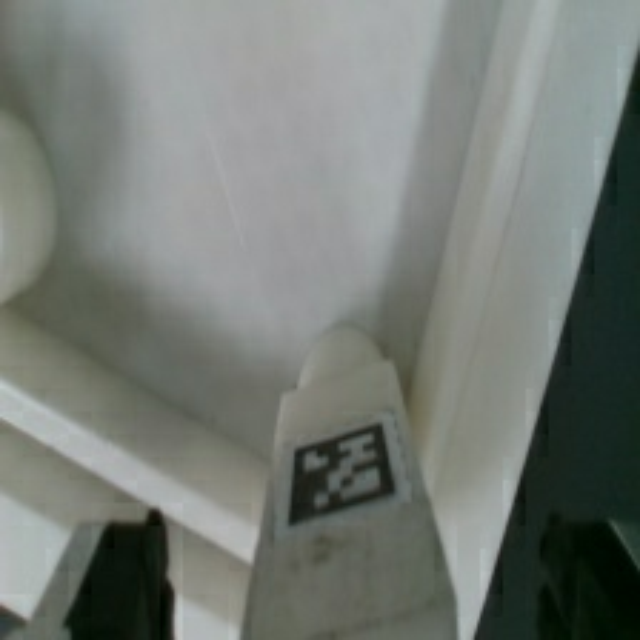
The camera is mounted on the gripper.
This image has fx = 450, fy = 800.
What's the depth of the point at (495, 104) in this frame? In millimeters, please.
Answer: From the viewpoint of this photo, the point at (495, 104) is 124 millimeters away.
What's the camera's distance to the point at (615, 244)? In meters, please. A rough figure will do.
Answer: The distance from the camera to the point at (615, 244) is 0.15 meters.
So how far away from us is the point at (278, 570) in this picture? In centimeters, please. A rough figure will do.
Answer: The estimated depth of the point at (278, 570) from the camera is 8 centimeters.
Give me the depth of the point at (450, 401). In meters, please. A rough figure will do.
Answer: The point at (450, 401) sits 0.13 meters from the camera.
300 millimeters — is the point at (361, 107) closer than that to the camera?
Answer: Yep.
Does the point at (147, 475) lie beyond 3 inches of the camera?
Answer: Yep.
